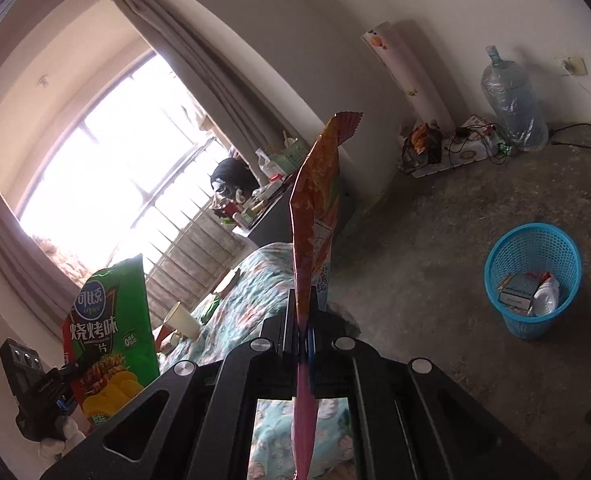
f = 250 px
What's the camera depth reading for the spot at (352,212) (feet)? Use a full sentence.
Seen from the camera, the spot at (352,212) lies at a depth of 4.8 feet.
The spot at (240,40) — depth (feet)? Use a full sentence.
The estimated depth of the spot at (240,40) from the camera is 3.1 feet.
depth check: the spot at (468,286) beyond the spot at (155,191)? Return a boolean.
False
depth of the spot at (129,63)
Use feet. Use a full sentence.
In camera coordinates, the spot at (129,63) has a depth of 6.1 feet.
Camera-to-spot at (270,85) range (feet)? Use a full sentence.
The camera depth at the spot at (270,85) is 3.8 feet.
